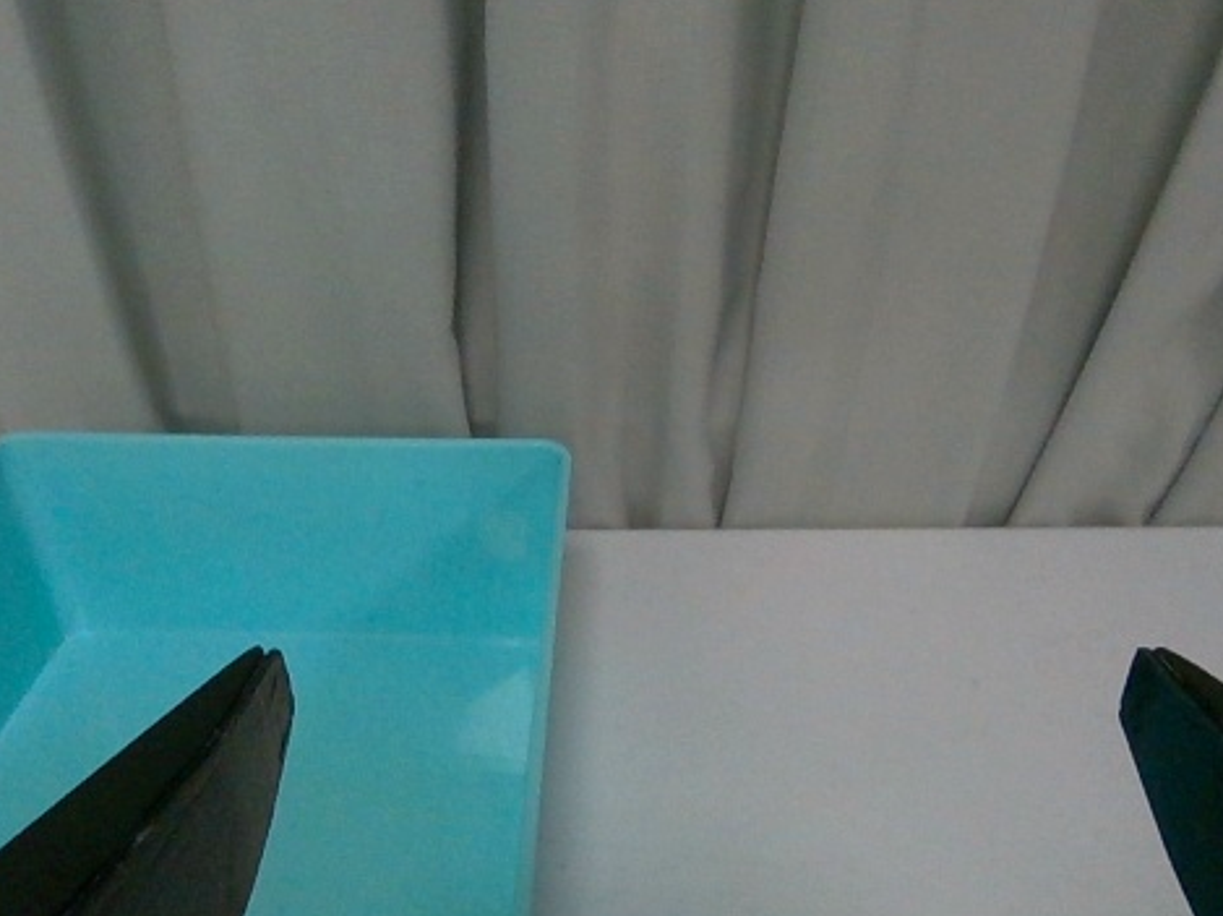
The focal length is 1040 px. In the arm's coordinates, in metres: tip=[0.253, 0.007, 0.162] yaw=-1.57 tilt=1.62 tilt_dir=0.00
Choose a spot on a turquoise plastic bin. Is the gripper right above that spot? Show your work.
Turquoise plastic bin: pixel (79, 578)
Spot straight below the gripper: below the picture
Error right in the picture ≈ -0.233 m
Error up in the picture ≈ 0.302 m
Picture right, in the arm's axes = (cos(yaw), sin(yaw)) = (cos(-1.57), sin(-1.57)) = (0.001, -1.000)
Picture up, in the arm's axes = (-sin(yaw), cos(yaw)) = (1.000, 0.001)
Move = error right · picture right + error up · picture up = -0.233 · (0.001, -1.000) + 0.302 · (1.000, 0.001) = (0.302, 0.233) m
New position = tip + move = (0.253, 0.007) + (0.302, 0.233) = (0.555, 0.240) m
Length of the move = √(0.302² + 0.233²) = 0.381 m
Lined up (within 0.02 m)? 0.381 ≥ 0.02, so no
